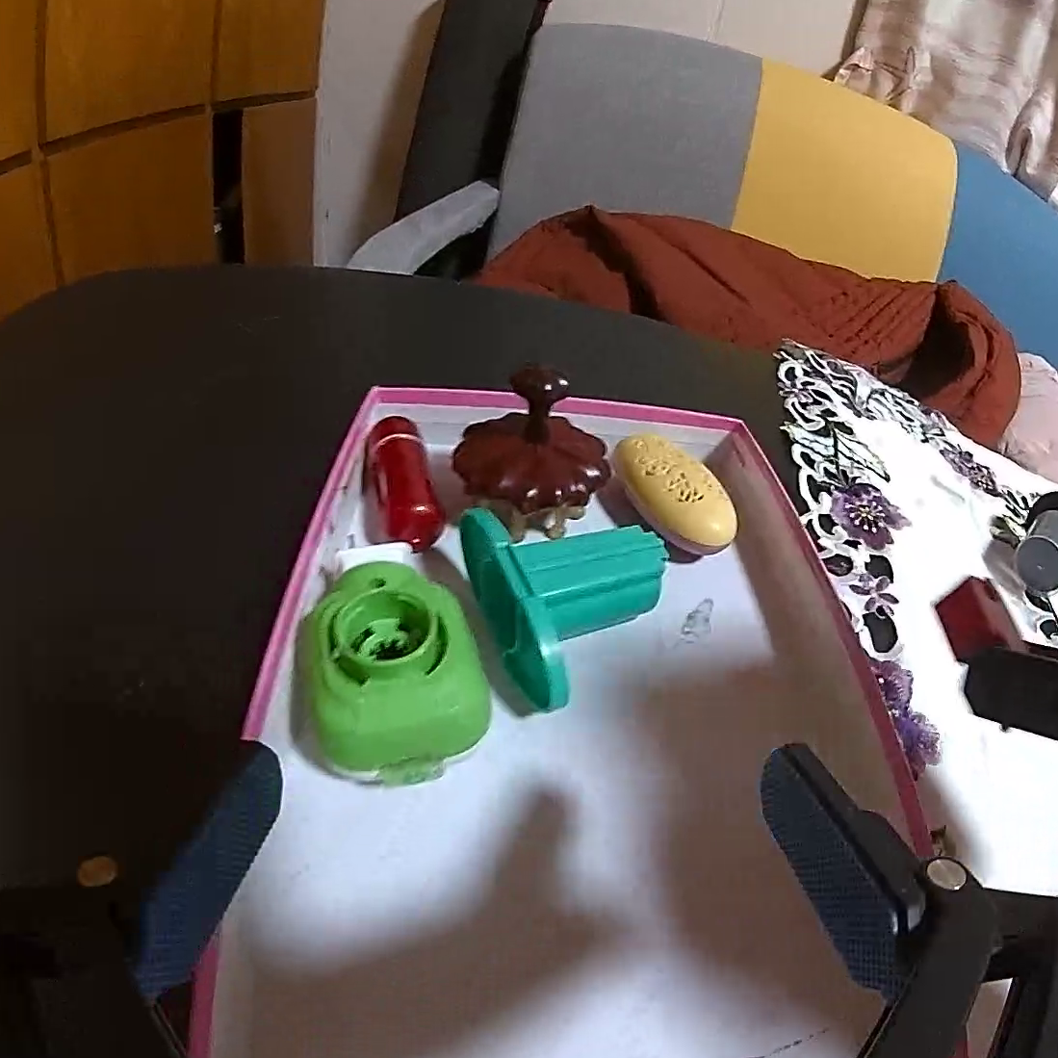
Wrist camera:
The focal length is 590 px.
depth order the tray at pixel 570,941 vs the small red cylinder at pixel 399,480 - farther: small red cylinder
